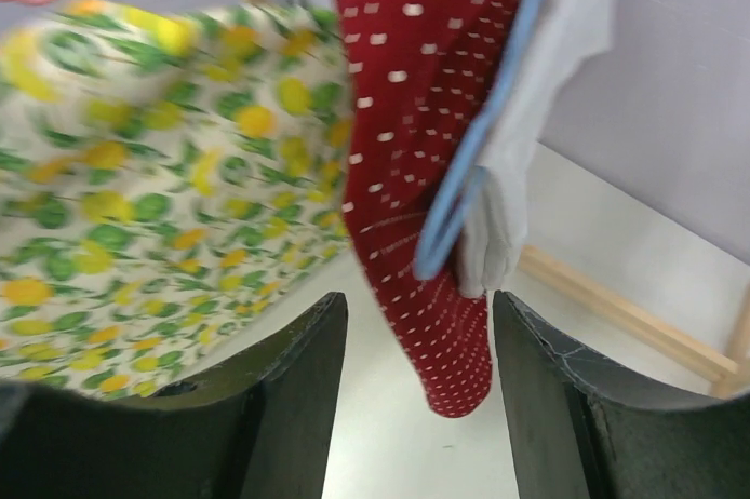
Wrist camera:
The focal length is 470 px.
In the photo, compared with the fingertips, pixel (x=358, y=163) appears higher.
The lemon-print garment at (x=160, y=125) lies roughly 0.183m from the fingertips.
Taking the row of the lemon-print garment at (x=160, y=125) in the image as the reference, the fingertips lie below it.
